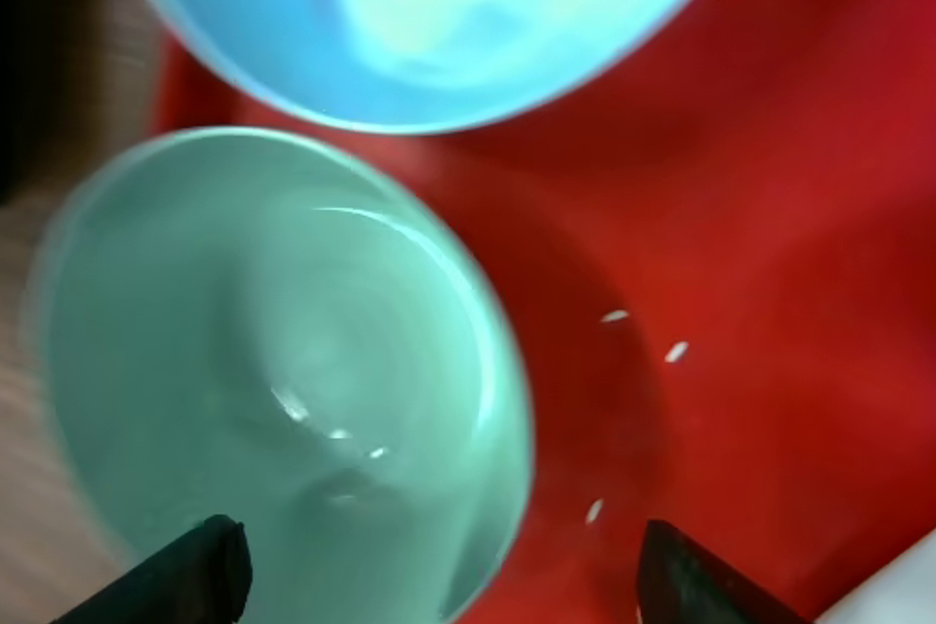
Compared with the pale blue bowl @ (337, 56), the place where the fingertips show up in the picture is lower.
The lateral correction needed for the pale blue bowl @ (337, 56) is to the left.
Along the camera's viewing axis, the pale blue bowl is 14.6 centimetres out.
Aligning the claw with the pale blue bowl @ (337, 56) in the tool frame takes 2.5 centimetres left and 7.0 centimetres up.
